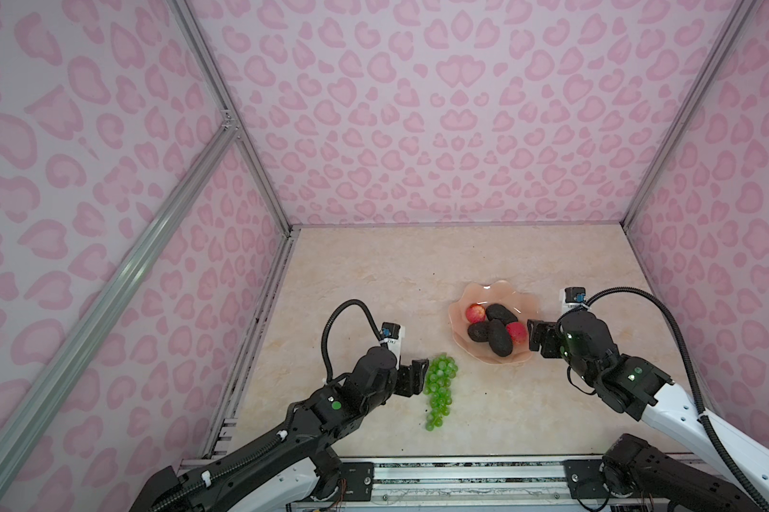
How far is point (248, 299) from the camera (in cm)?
106.3
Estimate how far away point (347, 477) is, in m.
0.75
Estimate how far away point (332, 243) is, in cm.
119.8
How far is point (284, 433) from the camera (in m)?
0.51
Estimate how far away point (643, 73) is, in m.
0.89
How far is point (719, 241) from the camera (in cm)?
88.7
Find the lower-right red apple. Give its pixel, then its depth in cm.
(518, 333), 90.0 cm
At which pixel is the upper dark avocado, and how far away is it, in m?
(478, 331), 0.916 m
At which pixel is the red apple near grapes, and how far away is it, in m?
(475, 312), 0.946 m
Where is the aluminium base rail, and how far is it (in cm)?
(547, 481), 75.8 cm
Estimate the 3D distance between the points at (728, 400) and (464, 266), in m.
0.74
